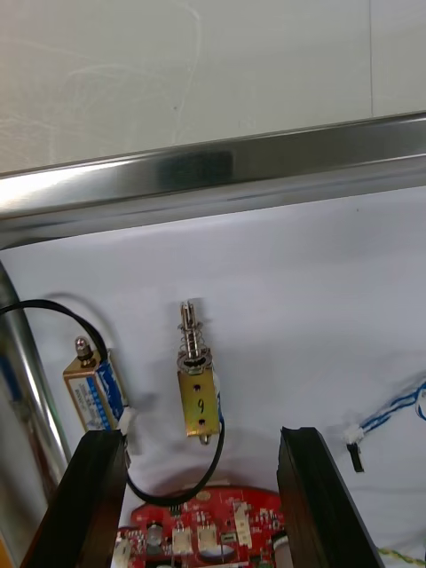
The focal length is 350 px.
What's the length of the vector from the point at (x=311, y=188) to the metal tray located at (x=222, y=173)? Roughly is fine. Say it as you would aloud. Four centimetres
Find the depth of the metal tray located at (x=222, y=173). Roughly is fine. Say it as you would aloud. Nine centimetres
Which is at less depth: the point at (x=109, y=137) or the point at (x=369, y=461)? The point at (x=109, y=137)
Can you measure the point at (x=203, y=187) to the point at (x=212, y=529)? Roughly is fine. Say it as you would aloud. Fifteen centimetres
Which is closest to the camera between the point at (x=203, y=187) and the point at (x=244, y=522)? The point at (x=203, y=187)
Camera distance of the point at (x=212, y=529)? Roughly is fine. Say it as you would aloud. Fifteen centimetres
Can you tell if the point at (x=311, y=188) is more than 28 centimetres away from the camera? No
Compute the depth of the point at (x=231, y=331) in camera coordinates. Roughly is fine. Say it as you would aloud. Fourteen centimetres
